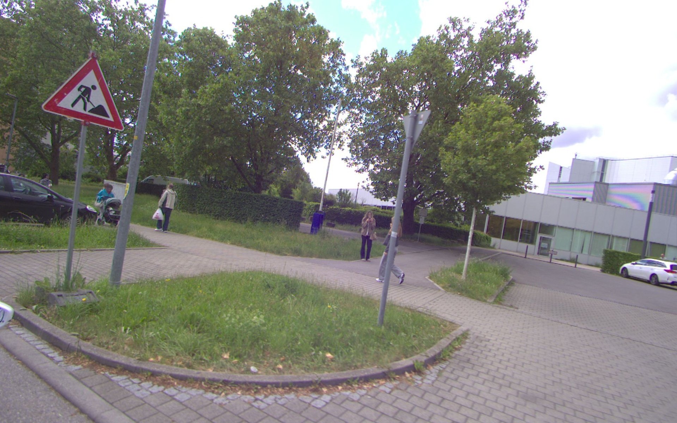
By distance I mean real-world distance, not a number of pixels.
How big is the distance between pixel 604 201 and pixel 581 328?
43981 millimetres

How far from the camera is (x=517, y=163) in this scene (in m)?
9.72

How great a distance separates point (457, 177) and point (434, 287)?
3.46 metres

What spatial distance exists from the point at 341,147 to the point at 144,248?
2053 cm

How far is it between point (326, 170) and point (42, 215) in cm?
1126

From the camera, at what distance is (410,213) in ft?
79.3

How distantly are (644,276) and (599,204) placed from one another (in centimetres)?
1493

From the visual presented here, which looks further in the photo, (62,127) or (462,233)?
(62,127)

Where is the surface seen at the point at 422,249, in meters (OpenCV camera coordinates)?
(4.32, 1.44, 18.27)

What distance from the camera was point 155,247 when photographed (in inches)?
365

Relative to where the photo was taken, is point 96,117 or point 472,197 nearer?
point 96,117

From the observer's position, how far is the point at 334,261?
1101 cm

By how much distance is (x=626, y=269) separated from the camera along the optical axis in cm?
2292

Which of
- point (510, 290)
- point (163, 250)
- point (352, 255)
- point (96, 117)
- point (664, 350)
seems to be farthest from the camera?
point (352, 255)

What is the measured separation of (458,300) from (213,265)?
18.1 ft

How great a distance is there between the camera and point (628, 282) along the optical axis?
61.2 ft

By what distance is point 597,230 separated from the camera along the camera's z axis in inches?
1326

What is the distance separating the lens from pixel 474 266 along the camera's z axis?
12.3 metres

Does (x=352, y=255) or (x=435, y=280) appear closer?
(x=435, y=280)

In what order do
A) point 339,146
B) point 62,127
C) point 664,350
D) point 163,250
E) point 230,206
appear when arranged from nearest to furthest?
point 664,350
point 163,250
point 230,206
point 339,146
point 62,127

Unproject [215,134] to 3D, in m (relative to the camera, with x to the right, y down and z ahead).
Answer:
(-6.82, -4.53, 19.02)

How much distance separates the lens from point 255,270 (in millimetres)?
7631

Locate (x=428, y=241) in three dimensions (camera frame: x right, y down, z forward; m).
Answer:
(5.73, 1.32, 22.66)
